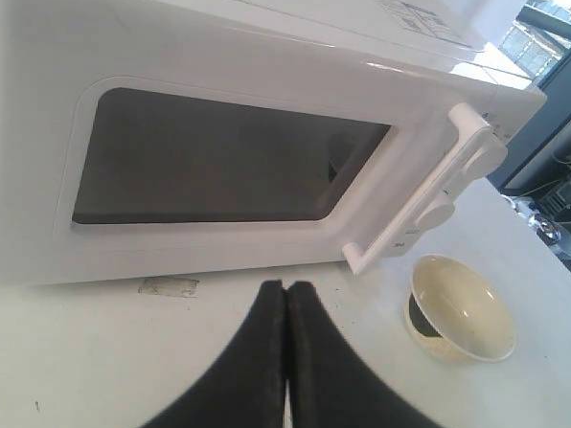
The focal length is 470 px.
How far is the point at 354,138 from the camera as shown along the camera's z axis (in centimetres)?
38.8

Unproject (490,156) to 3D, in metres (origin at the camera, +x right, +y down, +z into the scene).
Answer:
(0.172, -0.049, 0.400)

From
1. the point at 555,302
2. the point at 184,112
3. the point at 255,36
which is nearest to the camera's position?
the point at 255,36

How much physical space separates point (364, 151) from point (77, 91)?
24.2 cm

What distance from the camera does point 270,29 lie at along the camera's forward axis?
0.254 meters

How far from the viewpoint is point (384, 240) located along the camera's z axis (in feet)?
1.481

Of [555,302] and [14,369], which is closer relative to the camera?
[14,369]

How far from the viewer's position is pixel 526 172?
267.8cm

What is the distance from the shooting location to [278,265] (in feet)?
1.658

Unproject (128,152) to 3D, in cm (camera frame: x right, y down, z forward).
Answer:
(-9.8, -3.9, 29.5)

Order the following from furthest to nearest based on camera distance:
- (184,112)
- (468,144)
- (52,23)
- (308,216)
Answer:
(308,216) > (468,144) > (184,112) > (52,23)

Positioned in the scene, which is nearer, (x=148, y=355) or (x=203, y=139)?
(x=203, y=139)

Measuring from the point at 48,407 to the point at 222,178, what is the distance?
0.192 metres

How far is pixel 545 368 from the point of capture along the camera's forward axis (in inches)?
22.54

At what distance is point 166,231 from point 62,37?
187 millimetres

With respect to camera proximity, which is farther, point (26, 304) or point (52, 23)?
point (26, 304)

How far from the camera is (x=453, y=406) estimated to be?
0.468 metres

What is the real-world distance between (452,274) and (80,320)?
1.325 feet

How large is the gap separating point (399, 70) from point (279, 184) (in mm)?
137

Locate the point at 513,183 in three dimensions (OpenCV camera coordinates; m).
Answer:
(1.314, -0.179, 2.744)

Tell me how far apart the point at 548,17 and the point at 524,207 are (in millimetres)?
884

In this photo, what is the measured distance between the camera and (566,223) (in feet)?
7.616

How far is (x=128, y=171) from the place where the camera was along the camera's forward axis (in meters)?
0.308
